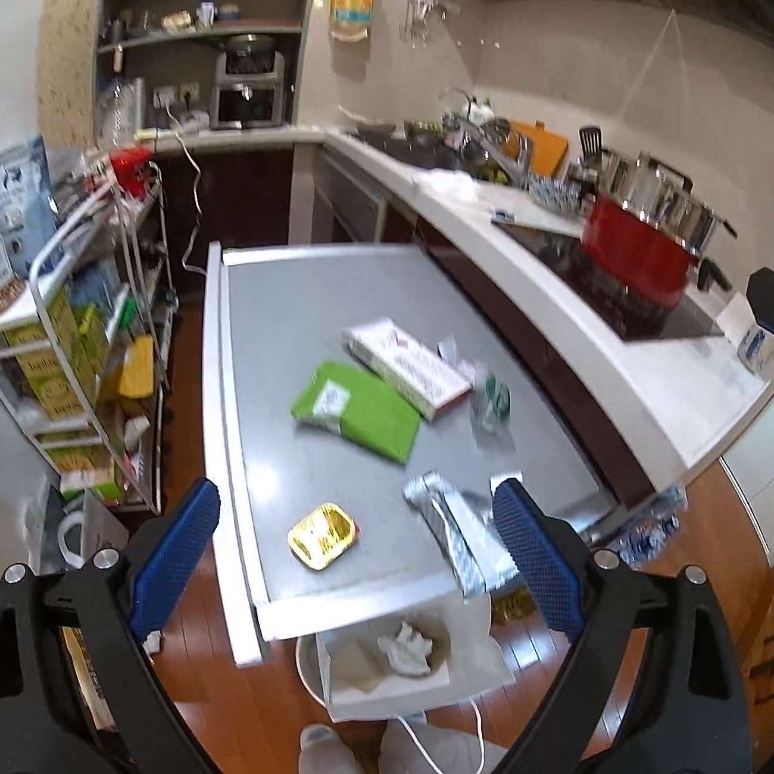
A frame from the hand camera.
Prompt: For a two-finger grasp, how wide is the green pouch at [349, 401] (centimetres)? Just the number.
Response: 11.2

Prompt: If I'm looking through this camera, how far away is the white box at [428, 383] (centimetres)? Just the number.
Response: 36.6

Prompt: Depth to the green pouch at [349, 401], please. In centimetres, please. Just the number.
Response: 34.0

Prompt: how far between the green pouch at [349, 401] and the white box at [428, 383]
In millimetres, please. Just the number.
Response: 86

